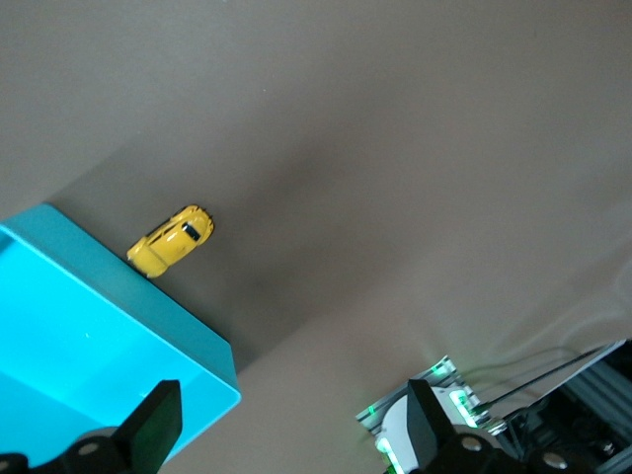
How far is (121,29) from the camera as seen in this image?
37.9 centimetres

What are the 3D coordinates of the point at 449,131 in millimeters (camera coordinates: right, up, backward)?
(173, 145, -505)

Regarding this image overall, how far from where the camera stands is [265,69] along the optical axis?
42.3 centimetres

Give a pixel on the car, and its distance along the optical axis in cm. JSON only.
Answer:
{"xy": [170, 241], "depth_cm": 43.9}

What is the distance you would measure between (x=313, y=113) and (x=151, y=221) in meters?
0.23

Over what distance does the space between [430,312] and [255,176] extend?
36.0 cm

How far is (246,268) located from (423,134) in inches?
11.50

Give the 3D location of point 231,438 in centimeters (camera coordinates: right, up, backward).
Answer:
(-14.6, -33.0, -63.4)

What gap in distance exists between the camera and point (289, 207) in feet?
1.62

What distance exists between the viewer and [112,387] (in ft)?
1.77

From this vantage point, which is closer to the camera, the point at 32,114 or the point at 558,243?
the point at 32,114

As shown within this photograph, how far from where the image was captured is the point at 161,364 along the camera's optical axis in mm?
543

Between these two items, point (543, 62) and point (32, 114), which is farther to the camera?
point (543, 62)

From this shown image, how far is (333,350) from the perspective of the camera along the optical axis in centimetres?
60.8

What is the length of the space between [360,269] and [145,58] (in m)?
0.37

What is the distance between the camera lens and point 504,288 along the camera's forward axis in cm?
64.1

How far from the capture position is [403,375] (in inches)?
26.31

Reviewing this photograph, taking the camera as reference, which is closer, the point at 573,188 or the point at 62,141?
the point at 62,141
